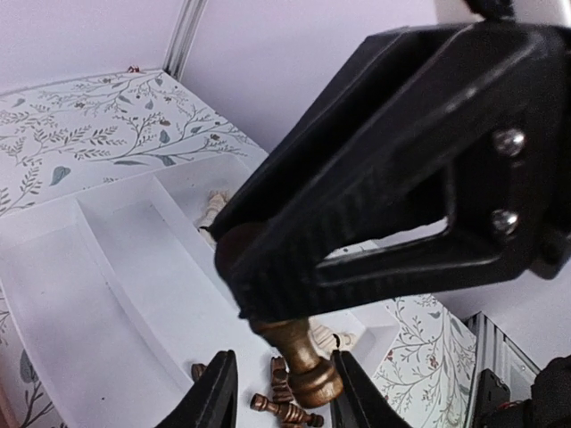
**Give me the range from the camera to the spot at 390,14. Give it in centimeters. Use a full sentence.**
Seen from the camera, the spot at 390,14 lies at a depth of 33.2 centimeters.

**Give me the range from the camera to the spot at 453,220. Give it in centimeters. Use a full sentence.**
Seen from the camera, the spot at 453,220 lies at a depth of 7.5 centimeters.

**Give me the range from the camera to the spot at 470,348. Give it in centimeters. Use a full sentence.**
Seen from the camera, the spot at 470,348 lies at a depth of 34.1 centimeters.

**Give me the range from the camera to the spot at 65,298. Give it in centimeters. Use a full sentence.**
Seen from the camera, the spot at 65,298 lies at a depth of 18.1 centimeters.

